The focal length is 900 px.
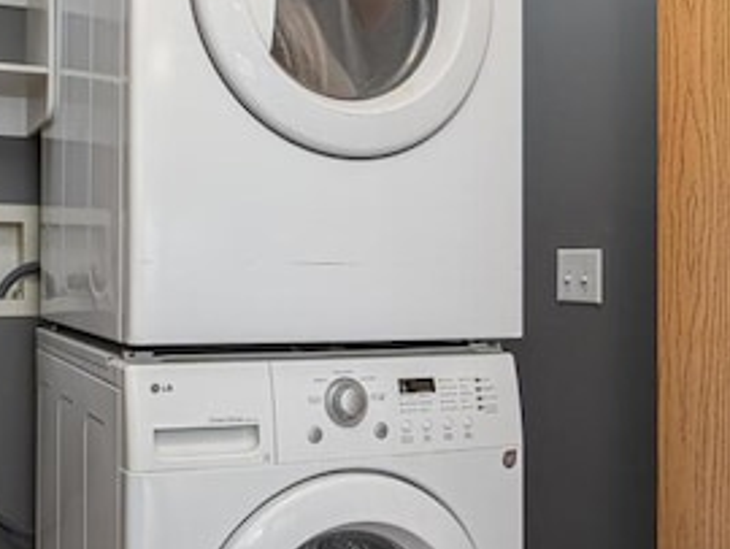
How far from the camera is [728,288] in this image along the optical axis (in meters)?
1.50

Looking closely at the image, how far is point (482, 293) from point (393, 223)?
0.67 feet

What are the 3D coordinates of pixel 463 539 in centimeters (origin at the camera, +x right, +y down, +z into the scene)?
(14, 40, 145)

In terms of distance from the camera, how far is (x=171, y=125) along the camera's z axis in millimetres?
1255

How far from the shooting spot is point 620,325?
202 centimetres

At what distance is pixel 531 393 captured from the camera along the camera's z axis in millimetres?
2255

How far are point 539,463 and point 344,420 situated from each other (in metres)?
1.01

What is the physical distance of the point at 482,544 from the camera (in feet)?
4.87

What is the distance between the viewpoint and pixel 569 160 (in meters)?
2.14

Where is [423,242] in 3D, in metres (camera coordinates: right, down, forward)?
(0.08, -0.05, 1.48)

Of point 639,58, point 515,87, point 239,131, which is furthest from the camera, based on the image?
point 639,58

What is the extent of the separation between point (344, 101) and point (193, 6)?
291mm

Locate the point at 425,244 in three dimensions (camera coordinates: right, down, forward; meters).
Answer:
(0.09, -0.05, 1.48)

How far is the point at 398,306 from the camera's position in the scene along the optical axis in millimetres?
1460

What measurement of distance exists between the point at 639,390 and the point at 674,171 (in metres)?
0.56

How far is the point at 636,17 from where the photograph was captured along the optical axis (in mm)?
1974

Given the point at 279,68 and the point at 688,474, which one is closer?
the point at 279,68

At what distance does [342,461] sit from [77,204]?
649mm

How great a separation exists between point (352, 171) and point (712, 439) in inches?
27.3

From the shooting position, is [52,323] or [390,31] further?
[52,323]

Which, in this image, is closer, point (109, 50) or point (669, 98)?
point (109, 50)

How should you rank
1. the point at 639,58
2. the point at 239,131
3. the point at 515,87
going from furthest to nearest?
the point at 639,58
the point at 515,87
the point at 239,131

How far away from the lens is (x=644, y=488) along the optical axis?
1.97 metres
